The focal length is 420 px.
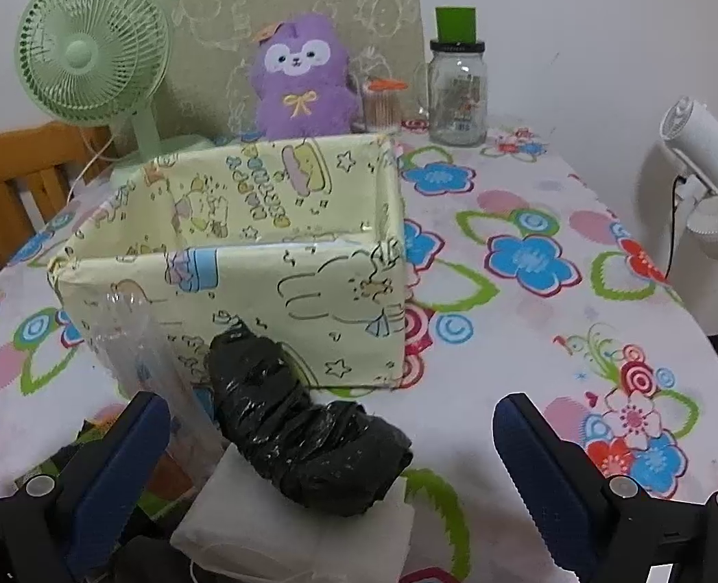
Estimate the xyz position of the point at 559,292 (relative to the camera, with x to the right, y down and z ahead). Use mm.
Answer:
(150, 1, 290)

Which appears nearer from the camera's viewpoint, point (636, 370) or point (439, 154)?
point (636, 370)

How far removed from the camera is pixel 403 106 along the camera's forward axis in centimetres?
57.0

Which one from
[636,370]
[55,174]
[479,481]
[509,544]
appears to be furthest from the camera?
[55,174]

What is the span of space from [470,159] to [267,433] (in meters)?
0.433

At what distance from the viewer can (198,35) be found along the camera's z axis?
0.543 metres

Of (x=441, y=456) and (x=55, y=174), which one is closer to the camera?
(x=441, y=456)

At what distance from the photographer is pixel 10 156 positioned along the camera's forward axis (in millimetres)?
604

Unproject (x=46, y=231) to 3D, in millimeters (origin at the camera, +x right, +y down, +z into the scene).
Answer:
(-421, -79, 453)

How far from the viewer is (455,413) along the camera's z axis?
221 millimetres

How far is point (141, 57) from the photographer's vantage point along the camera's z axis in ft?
1.273

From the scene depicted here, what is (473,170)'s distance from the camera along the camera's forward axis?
460mm

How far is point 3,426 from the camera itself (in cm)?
21.4

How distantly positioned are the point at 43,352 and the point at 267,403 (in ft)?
0.802

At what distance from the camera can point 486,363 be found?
0.808 ft

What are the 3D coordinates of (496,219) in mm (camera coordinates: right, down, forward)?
(128, -66, 373)

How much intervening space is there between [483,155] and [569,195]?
0.428ft

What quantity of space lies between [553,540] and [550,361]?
18.6 cm

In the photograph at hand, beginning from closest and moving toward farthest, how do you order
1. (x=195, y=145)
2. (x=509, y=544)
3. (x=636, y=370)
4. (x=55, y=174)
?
1. (x=509, y=544)
2. (x=636, y=370)
3. (x=195, y=145)
4. (x=55, y=174)

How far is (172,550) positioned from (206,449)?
0.174ft

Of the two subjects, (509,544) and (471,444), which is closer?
(509,544)

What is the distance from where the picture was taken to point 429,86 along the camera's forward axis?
1.653 feet

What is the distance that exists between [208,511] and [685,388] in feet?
0.918
